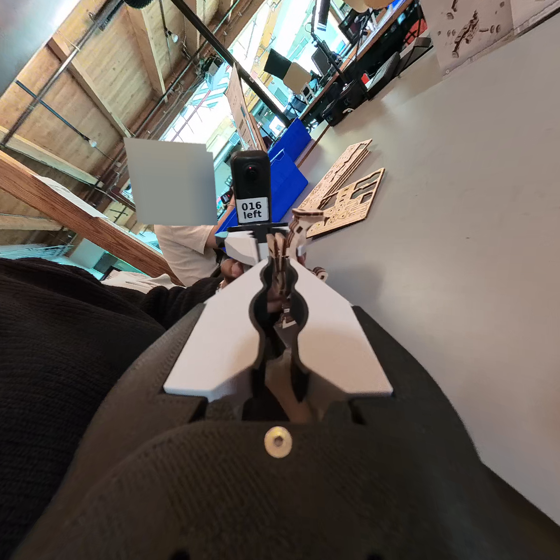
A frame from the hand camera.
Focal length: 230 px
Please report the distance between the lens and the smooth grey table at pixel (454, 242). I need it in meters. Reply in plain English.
The smooth grey table at pixel (454, 242) sits 0.170 m from the camera.

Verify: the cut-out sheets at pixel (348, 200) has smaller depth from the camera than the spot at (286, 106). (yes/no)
Yes

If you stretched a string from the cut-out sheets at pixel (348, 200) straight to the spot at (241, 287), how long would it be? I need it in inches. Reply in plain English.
Taking depth into account, the cut-out sheets at pixel (348, 200) and the spot at (241, 287) are 11.3 in apart.

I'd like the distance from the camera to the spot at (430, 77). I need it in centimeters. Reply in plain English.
Along the camera's viewing axis, the spot at (430, 77) is 38.7 cm out.

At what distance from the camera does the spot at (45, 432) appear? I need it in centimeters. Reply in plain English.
The spot at (45, 432) is at a depth of 15.9 cm.

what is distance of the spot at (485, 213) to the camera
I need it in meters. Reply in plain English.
In this image, the depth of the spot at (485, 213) is roughly 0.164 m.

